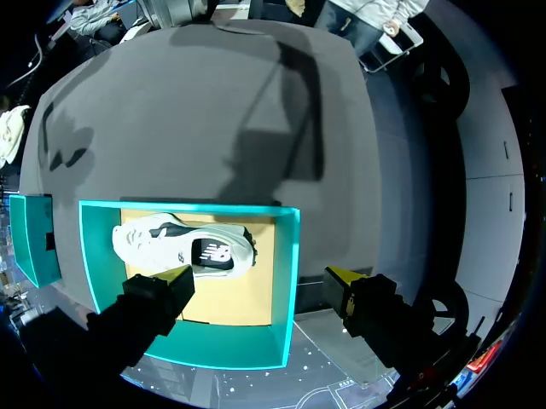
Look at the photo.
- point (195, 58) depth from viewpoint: 35 cm
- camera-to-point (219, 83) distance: 36 cm
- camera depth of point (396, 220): 124 cm
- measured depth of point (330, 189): 39 cm
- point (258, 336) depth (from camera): 32 cm
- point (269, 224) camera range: 36 cm
